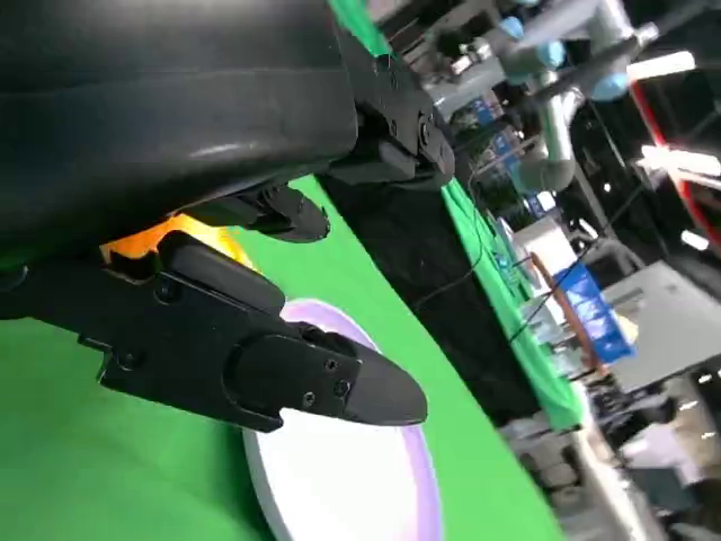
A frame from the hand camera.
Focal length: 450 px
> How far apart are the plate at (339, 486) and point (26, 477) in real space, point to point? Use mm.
169 millimetres
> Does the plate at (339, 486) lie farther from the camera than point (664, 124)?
no
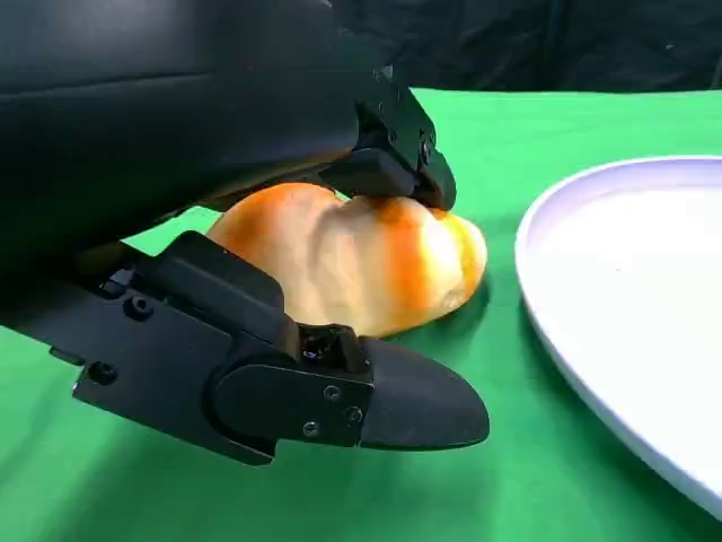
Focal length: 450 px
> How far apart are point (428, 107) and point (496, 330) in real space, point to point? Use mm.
272 millimetres
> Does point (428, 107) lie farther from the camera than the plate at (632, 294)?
yes
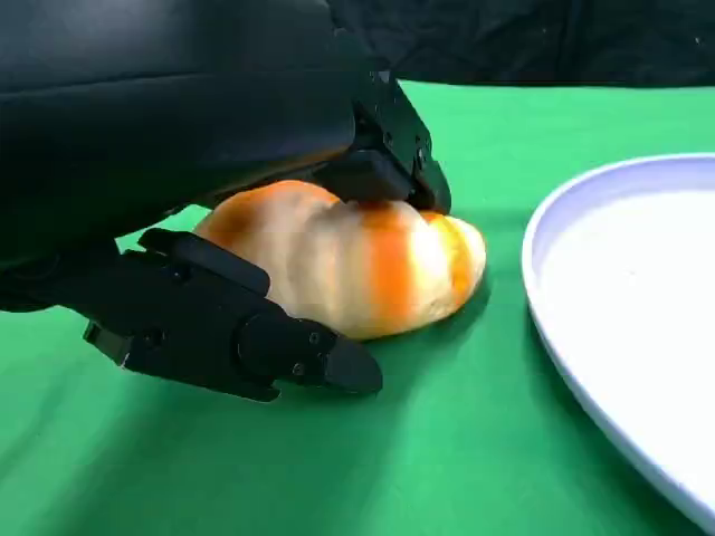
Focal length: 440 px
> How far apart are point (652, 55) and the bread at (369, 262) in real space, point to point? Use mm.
695 millimetres
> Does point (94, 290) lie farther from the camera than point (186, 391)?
no
